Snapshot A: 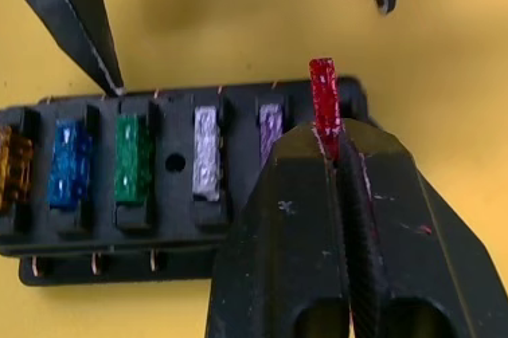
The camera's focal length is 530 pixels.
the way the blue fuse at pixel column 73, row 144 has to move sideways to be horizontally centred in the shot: right.
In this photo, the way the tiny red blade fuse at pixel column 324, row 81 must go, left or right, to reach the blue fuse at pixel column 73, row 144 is left.
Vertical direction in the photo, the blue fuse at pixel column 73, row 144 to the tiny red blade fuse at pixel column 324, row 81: up.
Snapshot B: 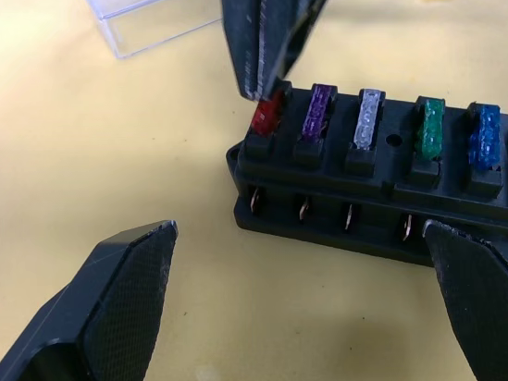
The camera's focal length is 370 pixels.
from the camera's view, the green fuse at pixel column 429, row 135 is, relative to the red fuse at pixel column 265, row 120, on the right.
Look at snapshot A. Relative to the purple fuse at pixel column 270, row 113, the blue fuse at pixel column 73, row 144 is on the left in the image.
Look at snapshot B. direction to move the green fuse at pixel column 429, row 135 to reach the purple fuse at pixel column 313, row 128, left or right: left
